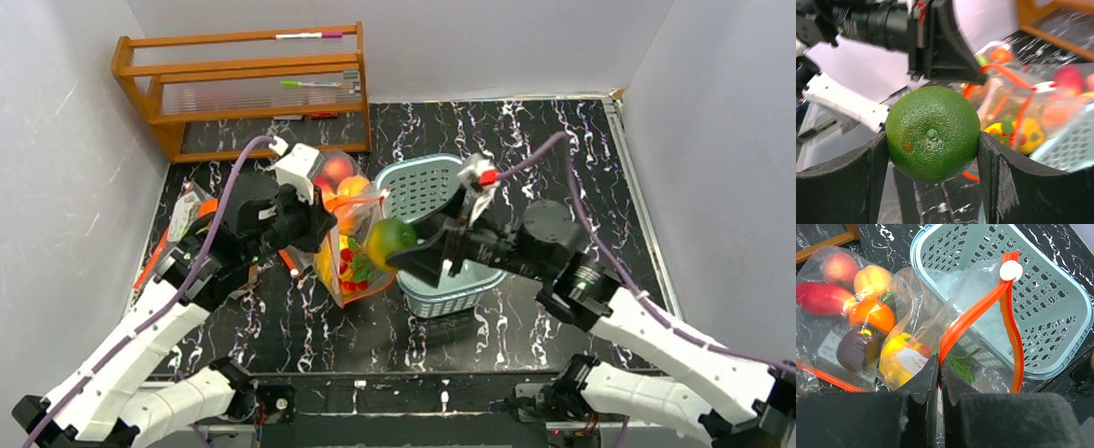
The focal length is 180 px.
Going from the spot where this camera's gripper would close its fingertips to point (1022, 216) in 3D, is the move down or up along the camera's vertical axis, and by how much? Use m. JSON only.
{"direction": "down", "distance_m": 0.023}

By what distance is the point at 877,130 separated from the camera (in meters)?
0.466

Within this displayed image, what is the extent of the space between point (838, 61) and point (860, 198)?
28.03 inches

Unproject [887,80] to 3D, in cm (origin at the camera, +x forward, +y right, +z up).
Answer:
(76.1, -24.1, 13.6)

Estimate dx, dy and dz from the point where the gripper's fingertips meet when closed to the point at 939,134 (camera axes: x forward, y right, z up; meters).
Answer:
(-0.031, 0.005, 0.004)

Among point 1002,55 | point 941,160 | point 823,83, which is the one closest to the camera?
point 941,160

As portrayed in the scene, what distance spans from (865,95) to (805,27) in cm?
57.1

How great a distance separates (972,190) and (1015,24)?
66.7 cm

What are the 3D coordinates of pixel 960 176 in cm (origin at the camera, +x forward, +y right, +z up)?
(46.5, 3.9, -16.0)

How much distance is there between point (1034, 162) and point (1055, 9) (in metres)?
0.872

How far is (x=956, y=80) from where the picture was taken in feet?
0.841

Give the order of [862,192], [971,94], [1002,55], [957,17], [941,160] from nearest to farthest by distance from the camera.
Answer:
[862,192]
[941,160]
[971,94]
[1002,55]
[957,17]

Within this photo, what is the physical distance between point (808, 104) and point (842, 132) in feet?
1.344

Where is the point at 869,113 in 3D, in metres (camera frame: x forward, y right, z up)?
(0.459, -0.190, -0.001)

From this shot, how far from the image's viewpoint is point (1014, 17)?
0.726m

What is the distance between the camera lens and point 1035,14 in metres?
0.704

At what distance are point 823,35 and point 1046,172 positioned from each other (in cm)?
28.6

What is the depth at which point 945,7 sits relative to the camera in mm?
194

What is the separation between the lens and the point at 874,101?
0.808 m

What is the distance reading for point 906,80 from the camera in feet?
2.572

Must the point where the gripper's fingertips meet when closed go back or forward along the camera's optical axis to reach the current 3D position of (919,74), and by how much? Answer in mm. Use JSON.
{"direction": "forward", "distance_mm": 91}

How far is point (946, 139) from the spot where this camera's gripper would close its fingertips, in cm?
3.3

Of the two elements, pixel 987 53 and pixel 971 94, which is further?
pixel 987 53

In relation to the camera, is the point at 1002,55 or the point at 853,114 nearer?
the point at 853,114

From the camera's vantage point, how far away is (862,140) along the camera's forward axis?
2.338 feet

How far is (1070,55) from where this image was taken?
55.9 centimetres

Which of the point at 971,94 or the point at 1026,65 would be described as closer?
the point at 971,94
